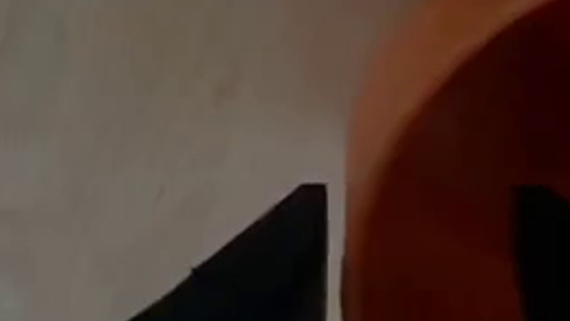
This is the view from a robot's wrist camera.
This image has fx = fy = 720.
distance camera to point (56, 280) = 20.1 cm
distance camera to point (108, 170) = 19.2 cm
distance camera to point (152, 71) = 18.5 cm
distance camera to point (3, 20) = 18.1 cm
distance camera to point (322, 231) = 9.2 cm
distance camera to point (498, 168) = 17.1 cm
